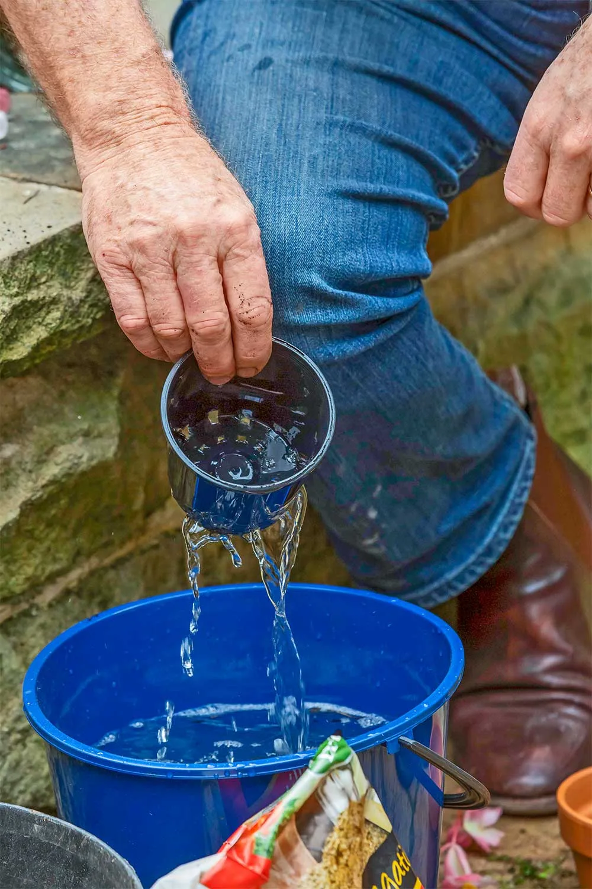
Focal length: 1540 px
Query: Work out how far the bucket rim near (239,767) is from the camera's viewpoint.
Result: Seen from the camera, the bucket rim near (239,767) lies at a depth of 0.853 m.
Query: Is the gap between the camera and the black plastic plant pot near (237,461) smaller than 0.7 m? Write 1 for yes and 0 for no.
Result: 0
